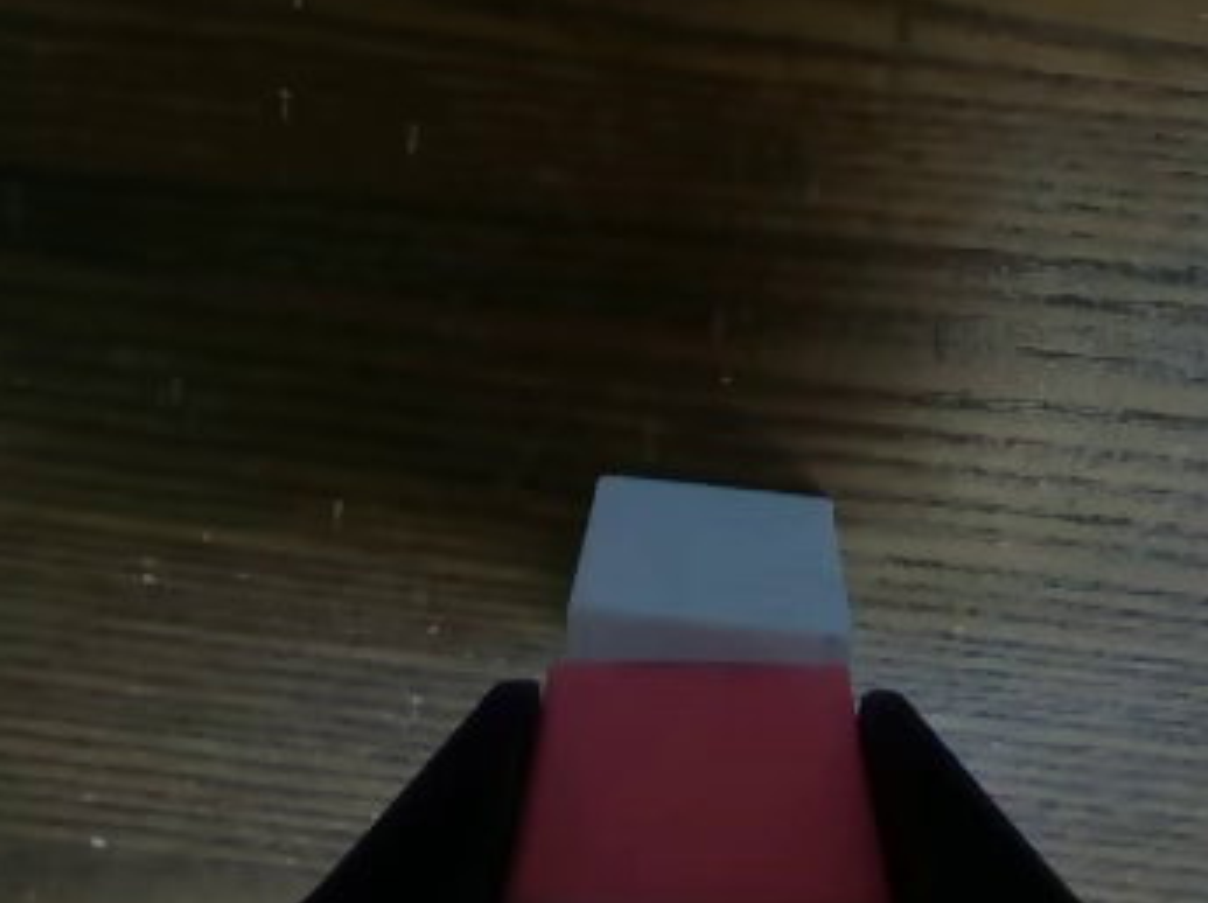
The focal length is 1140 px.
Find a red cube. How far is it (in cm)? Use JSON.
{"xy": [695, 859], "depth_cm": 7.5}
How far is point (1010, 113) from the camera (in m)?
0.11
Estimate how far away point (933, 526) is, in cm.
12.6
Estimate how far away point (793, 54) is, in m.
0.11
